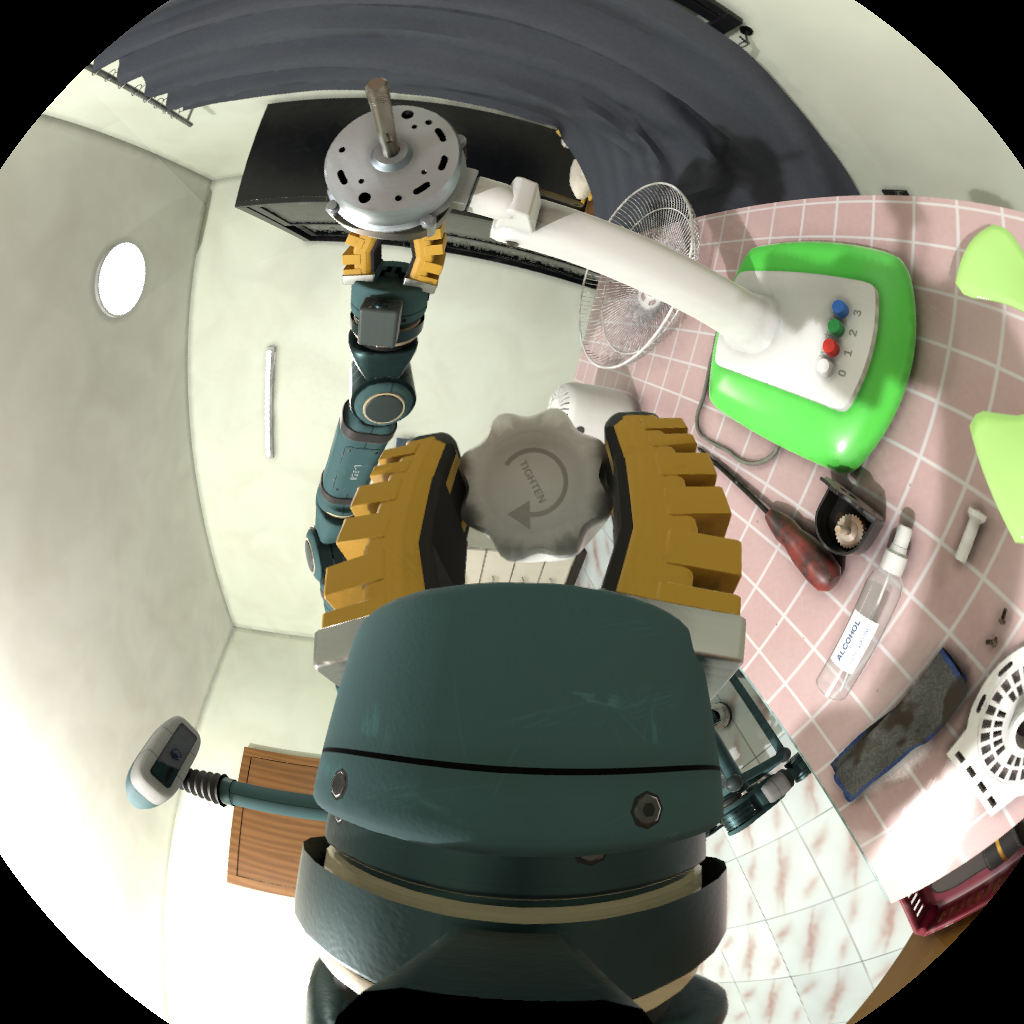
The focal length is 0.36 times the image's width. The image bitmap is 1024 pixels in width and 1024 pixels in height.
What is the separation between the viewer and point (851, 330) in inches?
7.14

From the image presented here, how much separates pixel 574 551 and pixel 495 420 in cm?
4.8

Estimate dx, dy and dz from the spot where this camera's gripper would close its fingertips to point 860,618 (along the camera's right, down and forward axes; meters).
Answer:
(0.253, 0.090, 0.064)

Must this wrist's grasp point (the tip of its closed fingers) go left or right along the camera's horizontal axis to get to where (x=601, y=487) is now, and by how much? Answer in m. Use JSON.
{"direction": "right", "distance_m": 0.020}

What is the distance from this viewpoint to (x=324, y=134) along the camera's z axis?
0.617 m

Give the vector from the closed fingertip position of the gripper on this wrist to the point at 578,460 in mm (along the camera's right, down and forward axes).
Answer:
(13, -6, -6)

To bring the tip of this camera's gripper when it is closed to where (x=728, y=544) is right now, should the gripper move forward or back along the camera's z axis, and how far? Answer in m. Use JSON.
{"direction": "back", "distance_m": 0.053}

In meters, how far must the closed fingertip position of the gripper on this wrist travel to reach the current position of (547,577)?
2.032

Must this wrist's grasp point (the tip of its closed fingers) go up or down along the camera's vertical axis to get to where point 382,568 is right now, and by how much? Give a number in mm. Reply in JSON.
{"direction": "down", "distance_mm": 22}

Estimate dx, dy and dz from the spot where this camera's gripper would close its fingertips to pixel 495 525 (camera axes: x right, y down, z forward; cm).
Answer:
(-1.2, 1.4, -0.3)

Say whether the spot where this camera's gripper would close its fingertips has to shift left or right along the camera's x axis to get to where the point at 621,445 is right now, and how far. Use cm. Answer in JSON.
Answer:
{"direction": "right", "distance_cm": 2.3}

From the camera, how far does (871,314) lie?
6.29 inches

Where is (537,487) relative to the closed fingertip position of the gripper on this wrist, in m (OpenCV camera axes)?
(0.001, 0.003, -0.004)

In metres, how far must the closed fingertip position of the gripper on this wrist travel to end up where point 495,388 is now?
1.976

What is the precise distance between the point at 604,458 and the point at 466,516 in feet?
0.153

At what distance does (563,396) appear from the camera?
548 mm

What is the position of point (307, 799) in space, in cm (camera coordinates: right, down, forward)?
(-37.3, 52.5, 46.1)

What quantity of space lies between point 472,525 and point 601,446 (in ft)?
0.155

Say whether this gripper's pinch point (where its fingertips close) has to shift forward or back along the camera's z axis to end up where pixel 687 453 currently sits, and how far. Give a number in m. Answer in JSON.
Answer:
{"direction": "back", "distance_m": 0.031}

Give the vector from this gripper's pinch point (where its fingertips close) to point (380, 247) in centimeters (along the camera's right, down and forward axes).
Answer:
(-11.7, -21.2, 12.6)
